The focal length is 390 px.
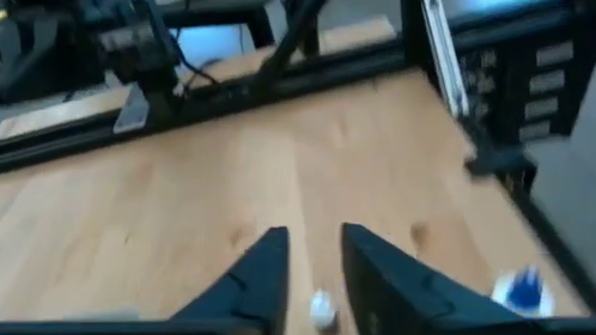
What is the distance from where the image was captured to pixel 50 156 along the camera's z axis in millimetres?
570

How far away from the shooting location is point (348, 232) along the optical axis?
0.335 feet

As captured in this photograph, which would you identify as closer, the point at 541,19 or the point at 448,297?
the point at 448,297

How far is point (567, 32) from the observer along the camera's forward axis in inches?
19.94

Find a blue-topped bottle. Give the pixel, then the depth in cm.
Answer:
(521, 290), 18.9 cm

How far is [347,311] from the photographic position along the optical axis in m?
0.308

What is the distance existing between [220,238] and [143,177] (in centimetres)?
17.1

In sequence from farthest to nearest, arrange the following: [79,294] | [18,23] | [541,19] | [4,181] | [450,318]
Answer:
[4,181] → [541,19] → [79,294] → [18,23] → [450,318]

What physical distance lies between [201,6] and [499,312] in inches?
30.29

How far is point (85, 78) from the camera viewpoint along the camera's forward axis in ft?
0.962

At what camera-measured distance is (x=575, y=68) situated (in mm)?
535

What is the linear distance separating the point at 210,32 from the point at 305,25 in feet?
1.211

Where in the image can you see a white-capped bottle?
(321, 311)

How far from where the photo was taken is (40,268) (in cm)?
41.6

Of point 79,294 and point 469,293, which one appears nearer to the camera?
point 469,293

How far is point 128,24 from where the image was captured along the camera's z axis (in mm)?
297

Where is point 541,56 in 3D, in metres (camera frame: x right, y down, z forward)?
(0.318, -0.145, 0.522)

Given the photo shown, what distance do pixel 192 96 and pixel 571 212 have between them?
113.3cm

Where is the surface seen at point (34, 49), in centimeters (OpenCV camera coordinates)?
(-19.0, -8.5, 26.6)
